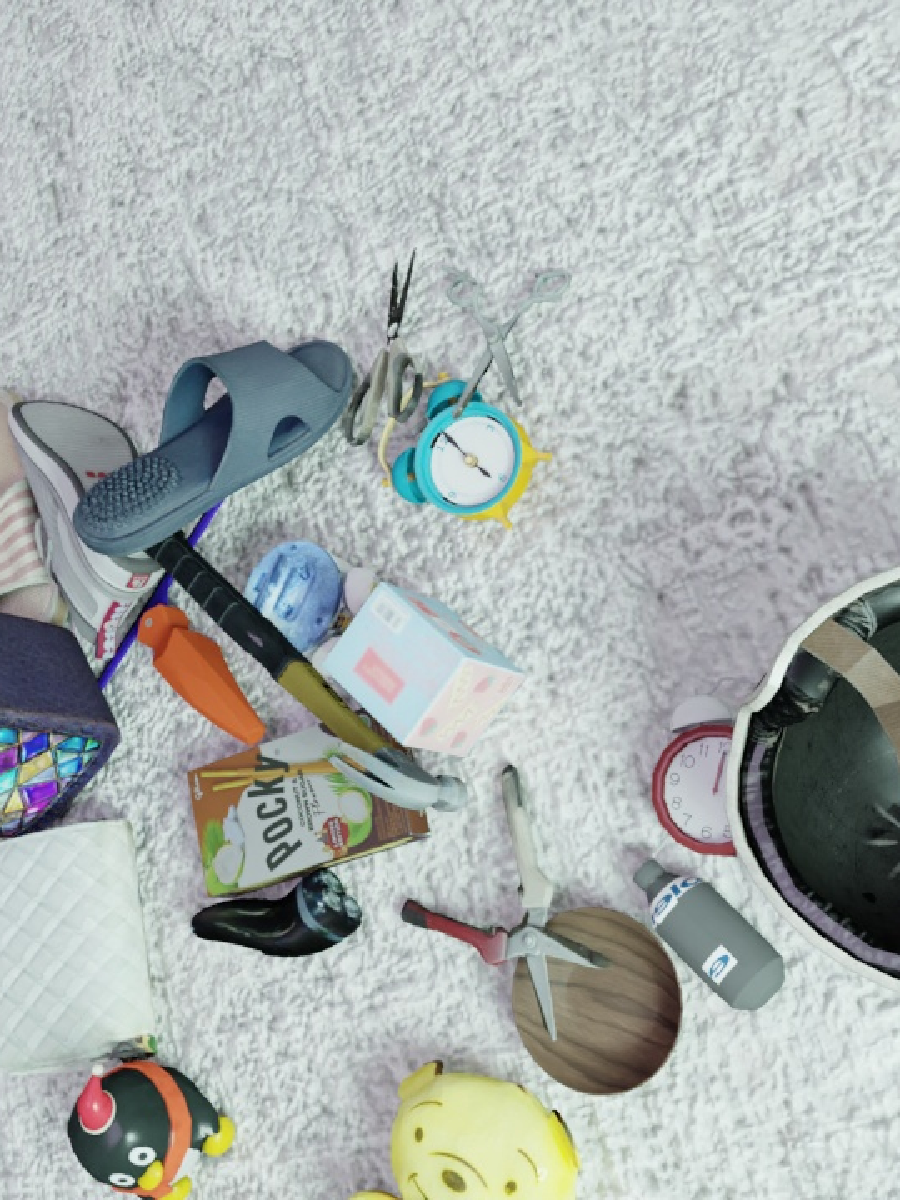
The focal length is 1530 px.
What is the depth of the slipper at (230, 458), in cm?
116.7
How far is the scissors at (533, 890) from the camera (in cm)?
104.2
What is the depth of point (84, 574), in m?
1.265
